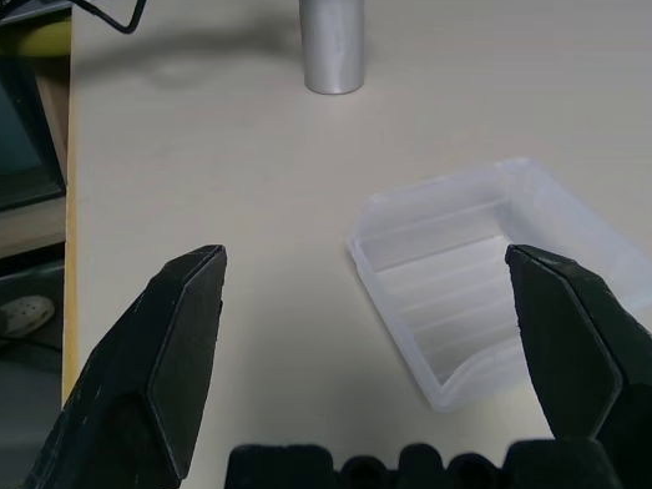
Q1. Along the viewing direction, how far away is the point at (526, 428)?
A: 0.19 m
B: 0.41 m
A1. A

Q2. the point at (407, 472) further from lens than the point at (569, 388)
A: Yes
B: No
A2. B

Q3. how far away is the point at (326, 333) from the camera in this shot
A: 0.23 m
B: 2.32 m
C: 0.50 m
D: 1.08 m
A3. A

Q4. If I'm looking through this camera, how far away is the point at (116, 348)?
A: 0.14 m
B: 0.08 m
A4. B

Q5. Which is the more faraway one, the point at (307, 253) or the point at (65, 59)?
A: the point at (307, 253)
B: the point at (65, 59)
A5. B

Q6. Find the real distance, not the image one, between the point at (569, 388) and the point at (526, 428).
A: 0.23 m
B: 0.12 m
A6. B

